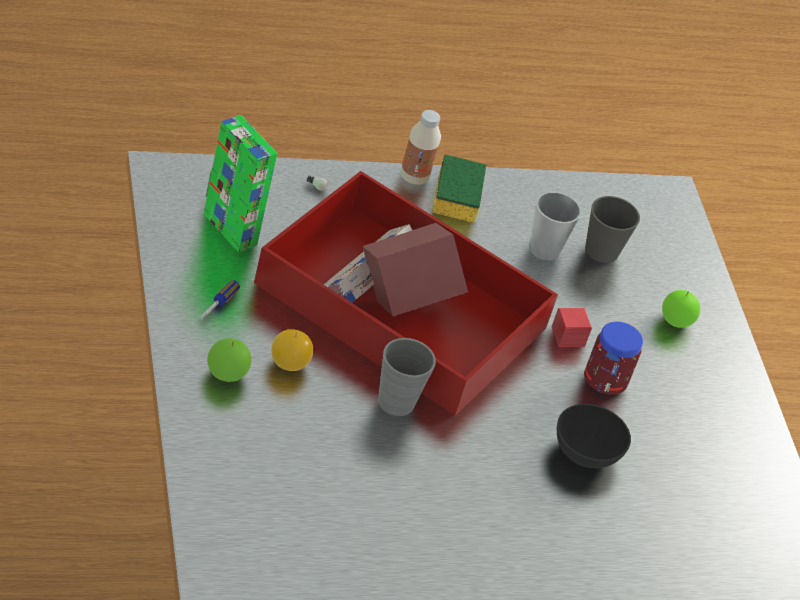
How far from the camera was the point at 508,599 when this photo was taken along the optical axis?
116.63 inches

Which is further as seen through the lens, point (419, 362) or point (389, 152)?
point (389, 152)

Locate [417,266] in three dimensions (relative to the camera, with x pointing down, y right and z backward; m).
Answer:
(-0.050, 0.026, -3.225)

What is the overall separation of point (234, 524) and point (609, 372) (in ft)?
2.12

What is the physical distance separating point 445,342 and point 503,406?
0.472ft

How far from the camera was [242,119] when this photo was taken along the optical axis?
128.78 inches

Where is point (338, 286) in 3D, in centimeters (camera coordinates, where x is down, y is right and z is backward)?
(-2.0, -9.2, -325.2)

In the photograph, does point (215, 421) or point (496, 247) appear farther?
point (496, 247)

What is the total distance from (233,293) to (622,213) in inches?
26.40

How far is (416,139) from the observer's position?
11.446 ft

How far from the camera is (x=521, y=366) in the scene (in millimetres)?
3293

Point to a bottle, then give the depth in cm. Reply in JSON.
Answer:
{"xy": [421, 149], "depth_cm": 349.6}

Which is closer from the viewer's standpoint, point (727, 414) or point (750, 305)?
point (727, 414)

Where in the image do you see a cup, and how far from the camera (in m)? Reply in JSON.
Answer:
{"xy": [404, 375], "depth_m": 3.091}

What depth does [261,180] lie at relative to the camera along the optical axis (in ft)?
10.68

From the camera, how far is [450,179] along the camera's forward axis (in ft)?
11.53

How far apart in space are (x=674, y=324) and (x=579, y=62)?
1.64 metres

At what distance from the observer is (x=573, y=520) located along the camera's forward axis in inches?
121.68

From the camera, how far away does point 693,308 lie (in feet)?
11.14
